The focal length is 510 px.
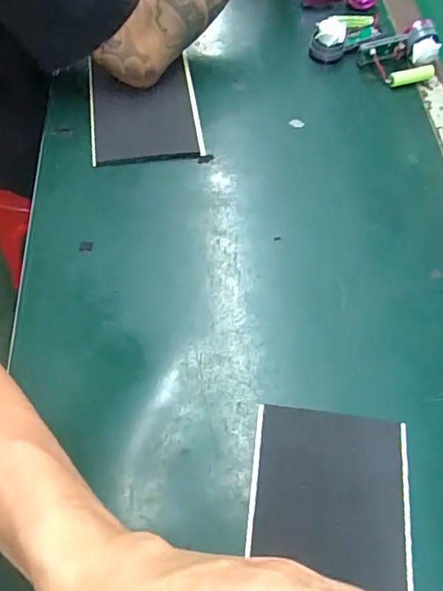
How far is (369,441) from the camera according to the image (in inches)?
14.11

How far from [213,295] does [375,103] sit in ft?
0.972

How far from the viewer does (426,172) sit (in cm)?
49.7

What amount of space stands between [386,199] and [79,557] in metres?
0.405

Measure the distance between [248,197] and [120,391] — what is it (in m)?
0.212

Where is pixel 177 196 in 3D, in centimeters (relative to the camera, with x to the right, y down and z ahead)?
(-4.1, -9.2, 47.4)

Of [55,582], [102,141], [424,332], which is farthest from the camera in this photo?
[102,141]

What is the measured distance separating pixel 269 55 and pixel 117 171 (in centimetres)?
25.0

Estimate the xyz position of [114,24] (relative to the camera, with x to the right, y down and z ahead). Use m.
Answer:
(-0.098, -0.249, 0.466)

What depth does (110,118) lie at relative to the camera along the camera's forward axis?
0.514 meters

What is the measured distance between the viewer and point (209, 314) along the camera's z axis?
16.32 inches

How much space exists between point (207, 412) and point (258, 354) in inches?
2.36

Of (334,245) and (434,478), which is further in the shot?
(334,245)

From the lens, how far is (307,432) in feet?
1.197

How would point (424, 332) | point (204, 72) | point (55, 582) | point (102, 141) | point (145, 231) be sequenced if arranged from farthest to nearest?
1. point (204, 72)
2. point (102, 141)
3. point (145, 231)
4. point (424, 332)
5. point (55, 582)

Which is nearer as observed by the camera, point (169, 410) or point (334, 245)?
point (169, 410)

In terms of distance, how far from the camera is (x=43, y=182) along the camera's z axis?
0.491 metres

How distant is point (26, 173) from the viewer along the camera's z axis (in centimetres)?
72.9

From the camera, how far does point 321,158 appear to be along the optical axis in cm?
49.8

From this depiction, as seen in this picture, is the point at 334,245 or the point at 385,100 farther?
the point at 385,100

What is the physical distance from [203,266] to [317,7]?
39.9 centimetres

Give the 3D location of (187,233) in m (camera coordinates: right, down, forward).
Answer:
(-0.030, -0.056, 0.457)

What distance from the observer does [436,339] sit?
16.22 inches
